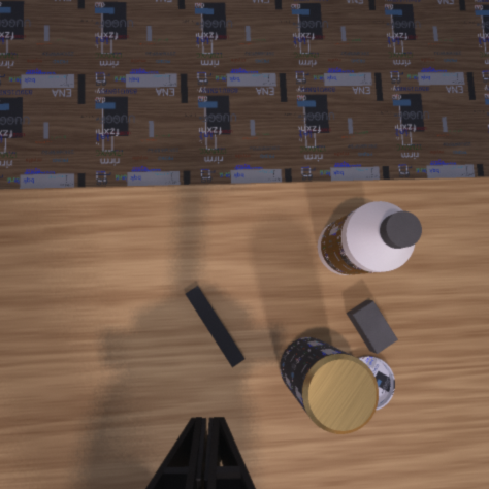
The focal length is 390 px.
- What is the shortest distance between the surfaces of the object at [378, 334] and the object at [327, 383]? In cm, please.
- About 3.8 cm.
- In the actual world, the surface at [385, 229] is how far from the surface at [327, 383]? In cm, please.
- About 13.6 cm.
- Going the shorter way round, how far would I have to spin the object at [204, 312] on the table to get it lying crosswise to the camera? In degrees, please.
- About 57°.
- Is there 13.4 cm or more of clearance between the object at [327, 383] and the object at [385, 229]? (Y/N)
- N.
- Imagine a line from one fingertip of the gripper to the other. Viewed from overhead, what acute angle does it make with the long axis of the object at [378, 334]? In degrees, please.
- About 59°.
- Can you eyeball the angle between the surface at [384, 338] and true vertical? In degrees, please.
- About 90°.
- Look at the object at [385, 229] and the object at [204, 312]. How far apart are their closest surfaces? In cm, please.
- About 13.7 cm.
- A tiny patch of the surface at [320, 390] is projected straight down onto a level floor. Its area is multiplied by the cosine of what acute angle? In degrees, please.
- About 0°.
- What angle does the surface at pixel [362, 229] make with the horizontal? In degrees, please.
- About 55°.
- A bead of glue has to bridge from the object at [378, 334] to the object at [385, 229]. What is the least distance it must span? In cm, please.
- About 3.3 cm.
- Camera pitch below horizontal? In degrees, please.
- About 82°.
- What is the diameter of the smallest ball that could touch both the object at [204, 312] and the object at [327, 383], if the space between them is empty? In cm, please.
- About 4.0 cm.
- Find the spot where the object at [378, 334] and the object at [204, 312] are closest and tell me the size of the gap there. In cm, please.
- About 12.9 cm.
